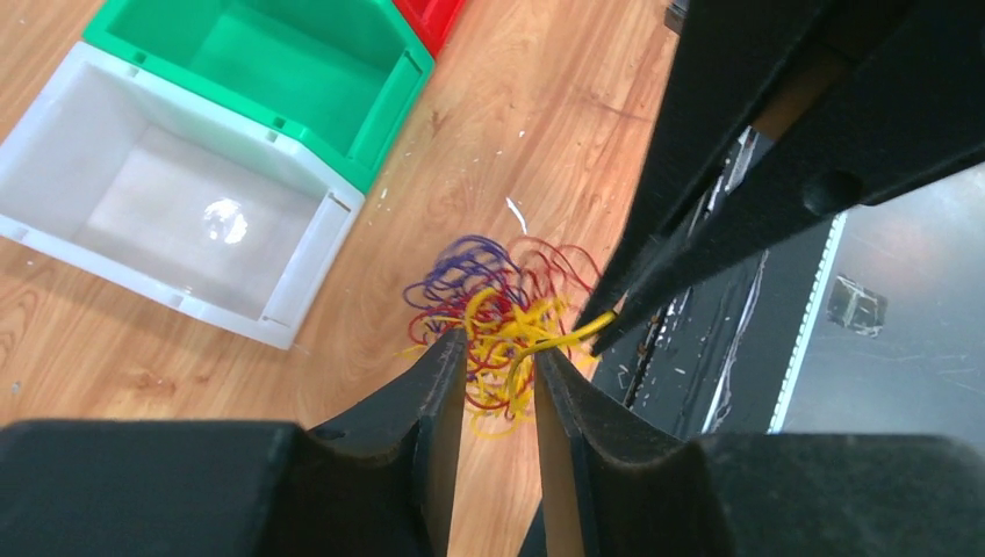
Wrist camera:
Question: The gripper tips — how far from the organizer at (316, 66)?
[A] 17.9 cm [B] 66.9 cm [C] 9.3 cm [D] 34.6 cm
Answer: D

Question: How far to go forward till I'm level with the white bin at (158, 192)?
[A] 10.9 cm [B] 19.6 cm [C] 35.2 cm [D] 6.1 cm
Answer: B

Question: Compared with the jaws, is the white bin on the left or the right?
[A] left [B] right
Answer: A

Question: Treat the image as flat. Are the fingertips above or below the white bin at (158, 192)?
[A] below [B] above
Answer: A

